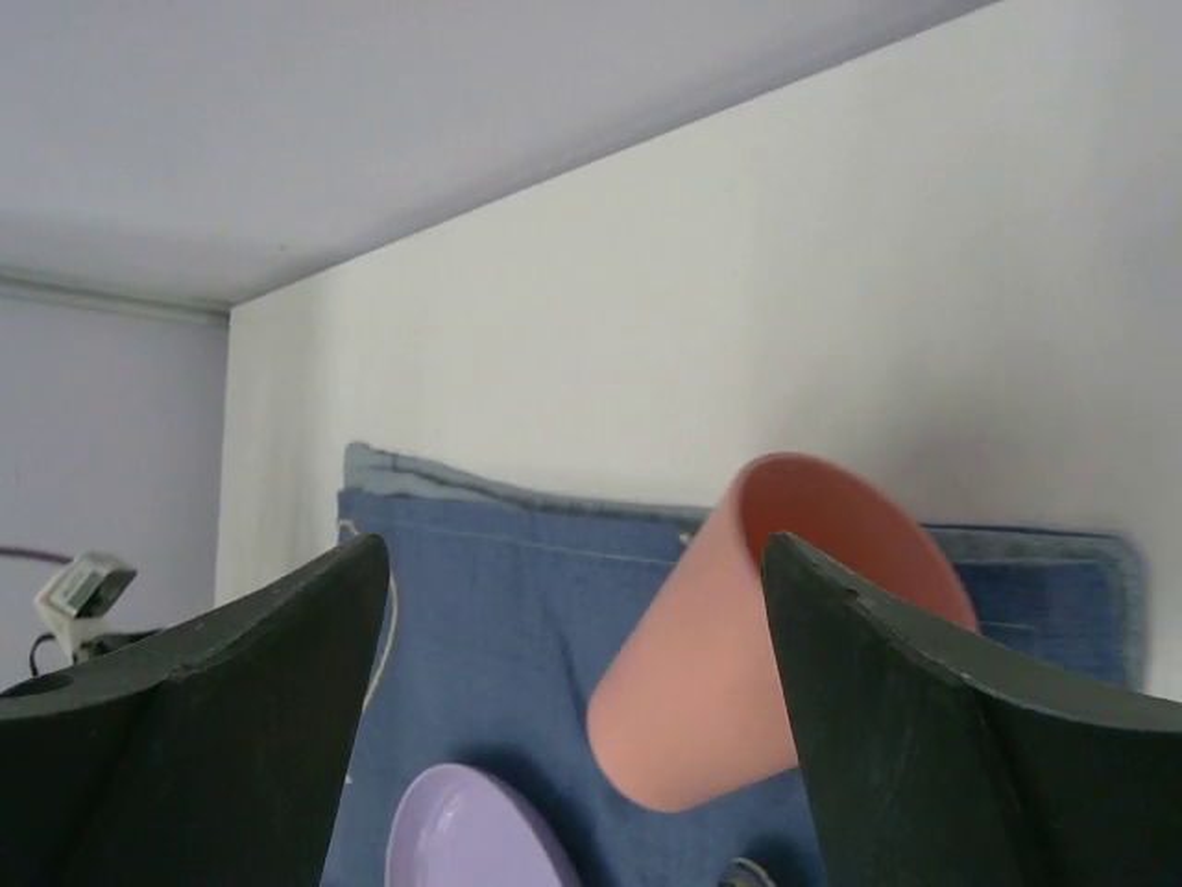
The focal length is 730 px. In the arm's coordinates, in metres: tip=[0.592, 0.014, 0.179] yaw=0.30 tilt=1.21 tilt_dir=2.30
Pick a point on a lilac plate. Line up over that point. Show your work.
Lilac plate: pixel (466, 830)
Spot straight below the gripper: (898, 552)
Error right in the image ≈ -0.271 m
Error up in the image ≈ -0.162 m
Image right, in the arm's axes = (cos(yaw), sin(yaw)) = (cos(0.30), sin(0.30)) = (0.955, 0.296)
Image up, in the arm's axes = (-sin(yaw), cos(yaw)) = (-0.296, 0.955)
Move = error right × image right + error up × image up = -0.271 × (0.955, 0.296) + (-0.162) × (-0.296, 0.955) = (-0.211, -0.235) m
Goal = tip + move = (0.592, 0.014) + (-0.211, -0.235) = (0.381, -0.221) m
Distance to move = √((-0.211)² + (-0.235)²) = 0.316 m
Lined up to begin with (within 0.02 m)? 0.316 ≥ 0.02, so no
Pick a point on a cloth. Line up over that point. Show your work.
Cloth: pixel (523, 586)
Spot straight below the gripper: (898, 552)
Error right in the image ≈ -0.214 m
Error up in the image ≈ -0.018 m
Image right, in the arm's axes = (cos(yaw), sin(yaw)) = (cos(0.30), sin(0.30)) = (0.955, 0.296)
Image up, in the arm's axes = (-sin(yaw), cos(yaw)) = (-0.296, 0.955)
Move = error right × image right + error up × image up = -0.214 × (0.955, 0.296) + (-0.018) × (-0.296, 0.955) = (-0.199, -0.081) m
Goal = tip + move = (0.592, 0.014) + (-0.199, -0.081) = (0.393, -0.067) m
Distance to move = √((-0.199)² + (-0.081)²) = 0.215 m
Lined up to begin with (within 0.02 m)? 0.215 ≥ 0.02, so no
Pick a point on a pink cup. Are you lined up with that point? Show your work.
Pink cup: pixel (687, 719)
Spot straight below the gripper: (898, 552)
Error right in the image ≈ -0.033 m
Error up in the image ≈ -0.049 m
Image right, in the arm's axes = (cos(yaw), sin(yaw)) = (cos(0.30), sin(0.30)) = (0.955, 0.296)
Image up, in the arm's axes = (-sin(yaw), cos(yaw)) = (-0.296, 0.955)
Move = error right × image right + error up × image up = -0.033 × (0.955, 0.296) + (-0.049) × (-0.296, 0.955) = (-0.017, -0.057) m
Goal = tip + move = (0.592, 0.014) + (-0.017, -0.057) = (0.575, -0.043) m
Distance to move = √((-0.017)² + (-0.057)²) = 0.059 m
Lined up (within 0.02 m)? 0.059 ≥ 0.02, so no
